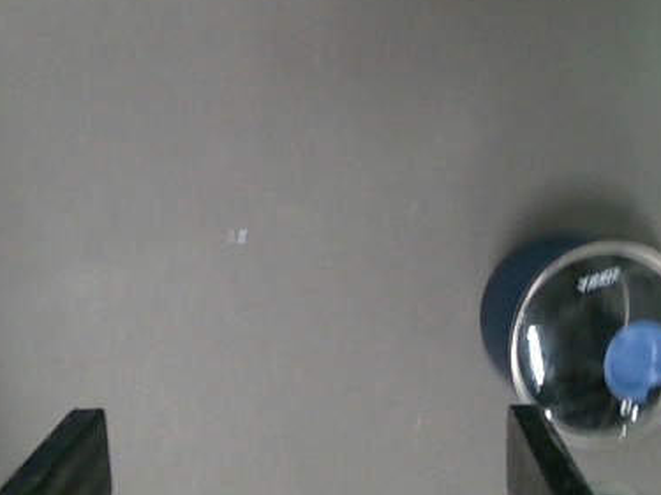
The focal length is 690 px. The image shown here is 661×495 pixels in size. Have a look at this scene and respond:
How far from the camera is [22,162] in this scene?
55.6cm

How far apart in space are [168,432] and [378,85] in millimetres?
353

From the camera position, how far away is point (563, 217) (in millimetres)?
631

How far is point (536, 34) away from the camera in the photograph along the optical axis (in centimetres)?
59.8

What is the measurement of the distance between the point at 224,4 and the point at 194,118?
99mm

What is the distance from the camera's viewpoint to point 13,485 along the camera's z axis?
12.3cm

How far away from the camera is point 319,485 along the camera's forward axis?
0.640 meters

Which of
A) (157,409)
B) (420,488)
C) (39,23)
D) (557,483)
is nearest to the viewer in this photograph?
(557,483)

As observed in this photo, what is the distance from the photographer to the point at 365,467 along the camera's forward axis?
644mm

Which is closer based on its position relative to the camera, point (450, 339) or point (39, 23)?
point (39, 23)

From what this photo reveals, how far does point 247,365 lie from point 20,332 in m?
0.190

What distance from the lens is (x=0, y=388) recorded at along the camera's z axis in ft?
1.918

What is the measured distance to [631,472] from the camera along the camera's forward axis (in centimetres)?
68.5

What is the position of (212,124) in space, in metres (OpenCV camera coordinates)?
(-0.099, -0.104, 0.572)

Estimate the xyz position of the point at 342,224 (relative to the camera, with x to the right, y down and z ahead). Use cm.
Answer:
(1.1, -2.1, 60.3)

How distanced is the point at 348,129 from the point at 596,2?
0.851ft

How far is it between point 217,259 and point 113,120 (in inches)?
5.68

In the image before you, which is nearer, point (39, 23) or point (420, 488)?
point (39, 23)

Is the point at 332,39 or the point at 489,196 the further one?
the point at 489,196

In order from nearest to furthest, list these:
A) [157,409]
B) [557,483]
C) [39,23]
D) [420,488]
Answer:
[557,483] < [39,23] < [157,409] < [420,488]

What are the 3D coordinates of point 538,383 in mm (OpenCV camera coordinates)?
(171, 111, 564)

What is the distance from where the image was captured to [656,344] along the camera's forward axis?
1.697 feet

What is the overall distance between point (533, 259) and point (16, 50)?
462 millimetres
